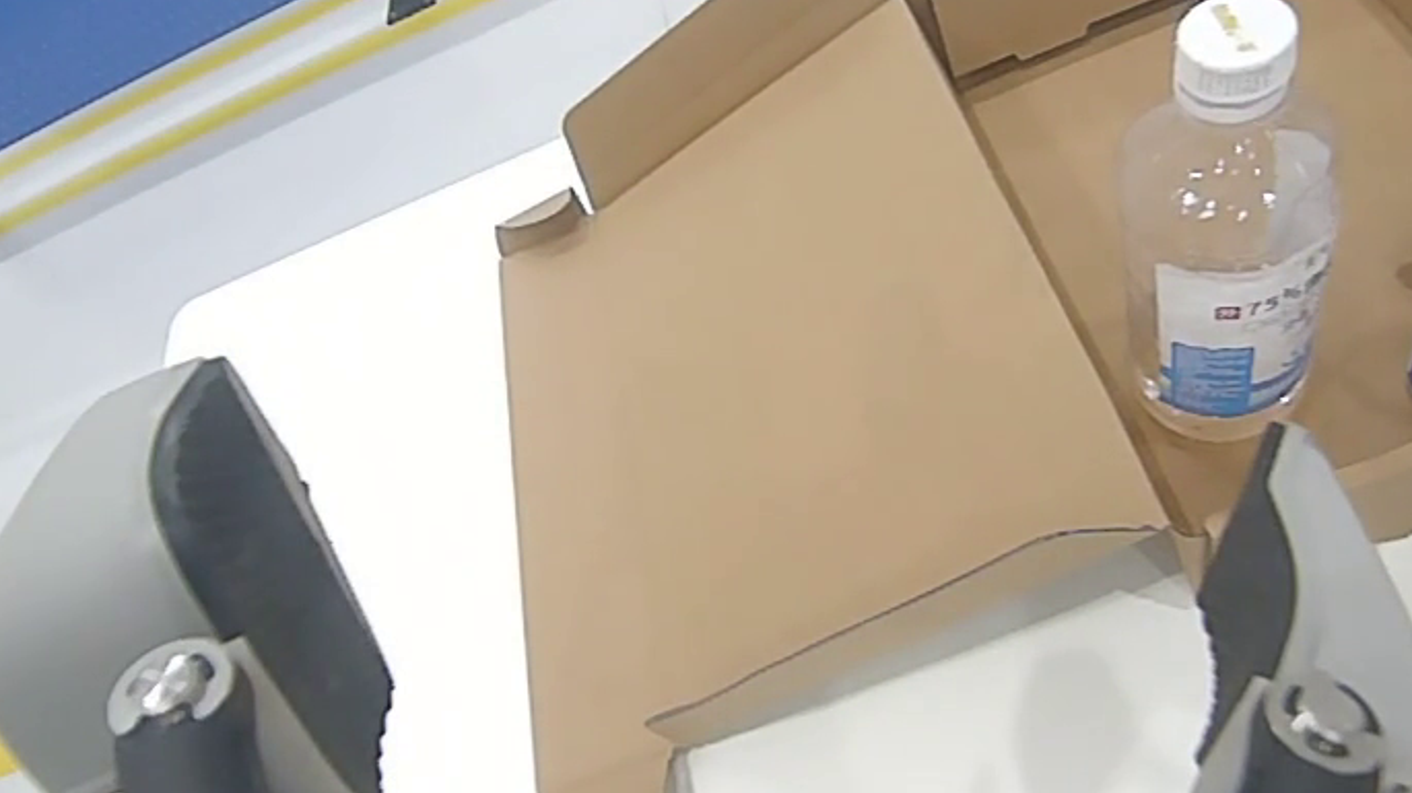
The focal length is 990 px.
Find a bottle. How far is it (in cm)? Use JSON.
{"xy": [1229, 169], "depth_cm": 27.8}
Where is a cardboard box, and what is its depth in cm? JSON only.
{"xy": [825, 396], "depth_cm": 41.0}
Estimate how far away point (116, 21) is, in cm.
238.7
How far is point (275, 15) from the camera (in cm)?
246.3
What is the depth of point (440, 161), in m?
2.015
